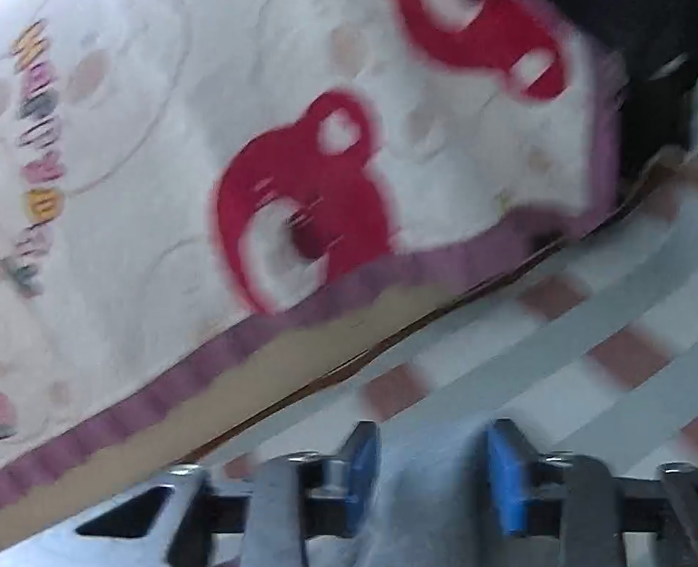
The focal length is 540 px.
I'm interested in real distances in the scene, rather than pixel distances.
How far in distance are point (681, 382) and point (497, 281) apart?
26.3 centimetres

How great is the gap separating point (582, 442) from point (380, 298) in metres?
0.270

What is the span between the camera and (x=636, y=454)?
1.216 feet

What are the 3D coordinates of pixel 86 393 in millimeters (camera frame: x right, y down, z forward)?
(-286, 112, 530)

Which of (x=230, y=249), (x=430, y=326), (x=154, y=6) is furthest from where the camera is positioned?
(x=430, y=326)

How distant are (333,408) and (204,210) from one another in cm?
24.5

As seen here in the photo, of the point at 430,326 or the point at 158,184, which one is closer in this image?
the point at 158,184

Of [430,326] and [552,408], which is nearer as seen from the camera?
[552,408]

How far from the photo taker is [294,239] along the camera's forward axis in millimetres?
519

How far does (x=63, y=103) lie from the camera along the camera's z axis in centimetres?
43.0

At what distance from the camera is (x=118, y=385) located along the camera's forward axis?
53.6cm

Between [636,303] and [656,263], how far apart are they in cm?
7.0

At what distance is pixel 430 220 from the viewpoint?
0.515m

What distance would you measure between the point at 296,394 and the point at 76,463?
28.0 cm

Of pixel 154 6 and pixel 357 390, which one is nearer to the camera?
pixel 154 6

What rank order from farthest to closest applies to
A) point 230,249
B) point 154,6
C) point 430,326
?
point 430,326, point 230,249, point 154,6

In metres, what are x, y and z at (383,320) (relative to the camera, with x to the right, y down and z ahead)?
(0.038, 0.041, 0.605)

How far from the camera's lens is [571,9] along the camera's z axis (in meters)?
0.459

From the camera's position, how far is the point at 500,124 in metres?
0.530

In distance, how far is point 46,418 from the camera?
525 millimetres

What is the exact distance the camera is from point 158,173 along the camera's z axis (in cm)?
47.2

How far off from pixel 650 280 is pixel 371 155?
31.8 cm

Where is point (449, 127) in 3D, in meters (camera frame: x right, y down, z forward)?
(0.092, -0.148, 0.497)
